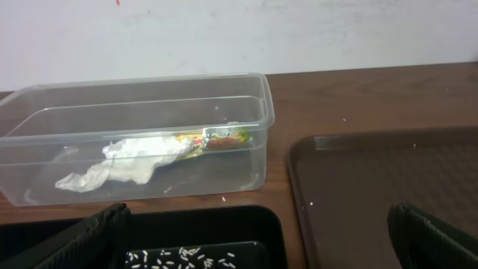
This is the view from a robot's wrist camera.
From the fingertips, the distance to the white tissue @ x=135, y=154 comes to 218 mm.
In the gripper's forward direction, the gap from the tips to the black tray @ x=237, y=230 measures 119 mm.
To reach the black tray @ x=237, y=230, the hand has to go left.
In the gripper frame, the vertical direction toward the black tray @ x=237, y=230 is down.
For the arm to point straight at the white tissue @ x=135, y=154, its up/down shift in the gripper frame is 80 mm down.
